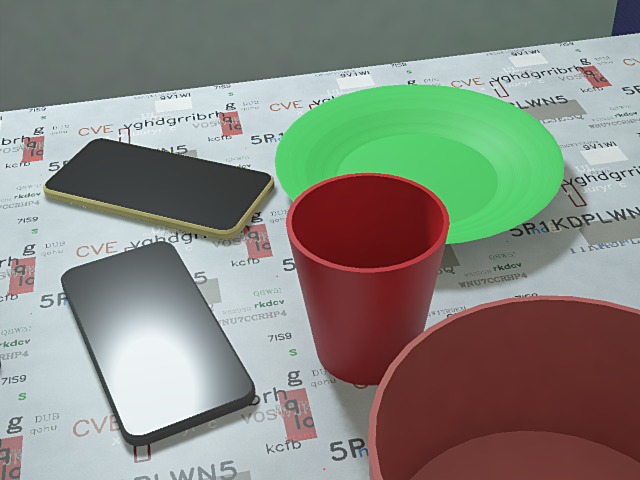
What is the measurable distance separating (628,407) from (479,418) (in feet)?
0.240

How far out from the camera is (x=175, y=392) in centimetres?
51.1

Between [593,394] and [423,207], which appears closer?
[593,394]

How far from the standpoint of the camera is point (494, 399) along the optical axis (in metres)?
0.470

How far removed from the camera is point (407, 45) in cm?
105.5

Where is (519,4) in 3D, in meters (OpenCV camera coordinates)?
(0.226, -0.267, 1.050)

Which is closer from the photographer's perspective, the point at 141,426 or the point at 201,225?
the point at 141,426

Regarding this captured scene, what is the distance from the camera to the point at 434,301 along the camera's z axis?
22.58 inches

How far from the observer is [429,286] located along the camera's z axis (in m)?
0.483

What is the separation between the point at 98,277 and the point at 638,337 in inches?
13.01

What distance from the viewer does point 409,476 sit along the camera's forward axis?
463 millimetres

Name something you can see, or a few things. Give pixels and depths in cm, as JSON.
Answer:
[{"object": "cup", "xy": [366, 299], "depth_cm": 46.6}, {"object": "phone", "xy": [155, 343], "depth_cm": 54.1}]

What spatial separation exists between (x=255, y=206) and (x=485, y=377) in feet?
0.802

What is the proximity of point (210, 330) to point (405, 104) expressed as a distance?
276mm

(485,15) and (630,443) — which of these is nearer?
(630,443)

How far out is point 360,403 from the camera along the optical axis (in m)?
0.511

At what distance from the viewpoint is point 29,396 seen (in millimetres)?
523

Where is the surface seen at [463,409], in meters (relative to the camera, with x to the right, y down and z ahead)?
(0.072, 0.085, 0.466)
